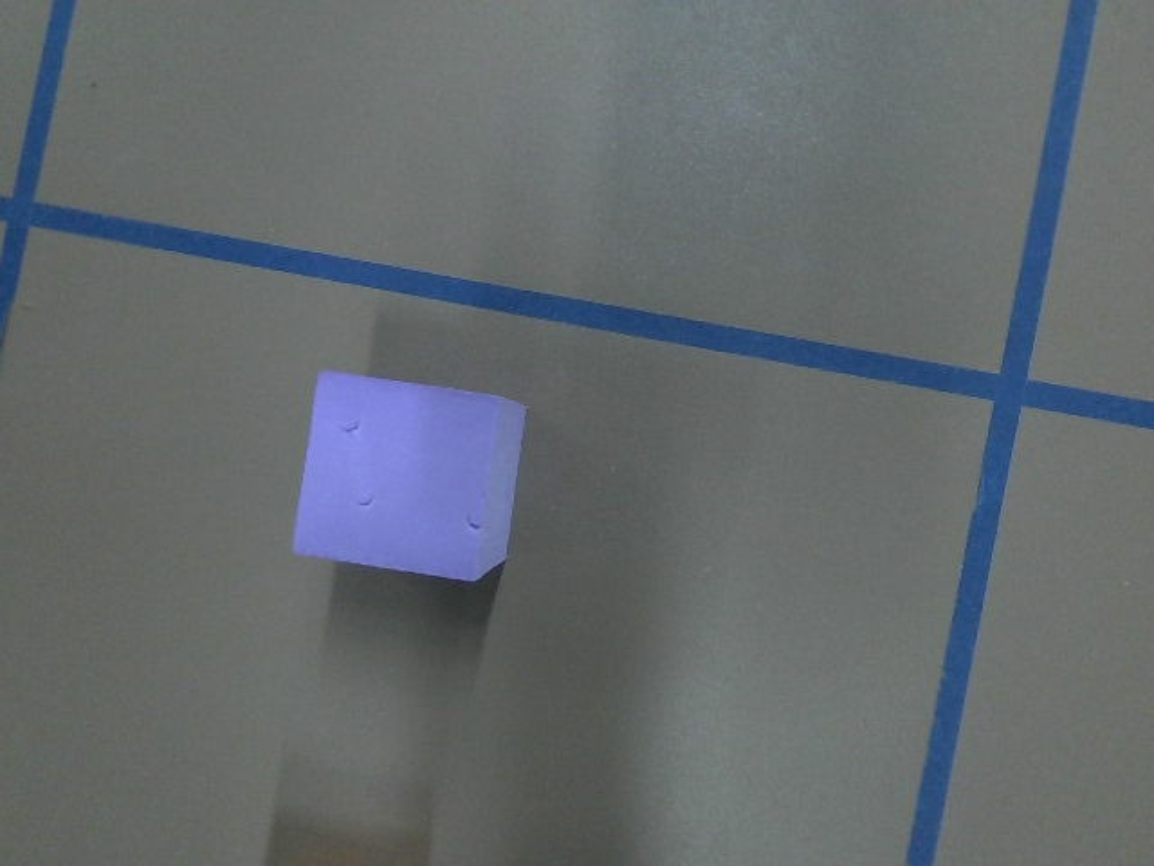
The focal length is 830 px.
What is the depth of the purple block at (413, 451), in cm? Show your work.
Real size ~ 5.9 cm
Edges: (396, 568), (423, 386)
Size in the image = sqrt((423 - 396)**2 + (568 - 386)**2) = 184 px
Distance = focal length * real size / size in the image = 830 * 5.9 / 184 = 26.6 cm
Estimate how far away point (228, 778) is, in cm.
33.4
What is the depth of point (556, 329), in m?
0.327
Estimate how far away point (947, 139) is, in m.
0.315
